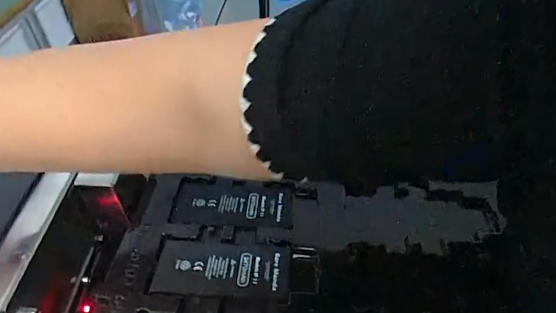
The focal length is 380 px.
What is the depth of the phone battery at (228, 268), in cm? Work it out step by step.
Edge pixels: (156, 266), (288, 273)
Actual size: about 10.0 cm
Size in the image = sqrt((288 - 156)^2 + (273 - 266)^2) = 132 px
Distance = focal length * actual size / size in the image = 380 * 10.0 / 132 = 28.8 cm
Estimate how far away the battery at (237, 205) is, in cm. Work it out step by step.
Edge pixels: (173, 200), (291, 209)
Actual size: about 10.1 cm
Size in the image = sqrt((291 - 173)^2 + (209 - 200)^2) = 118 px
Distance = focal length * actual size / size in the image = 380 * 10.1 / 118 = 32.5 cm
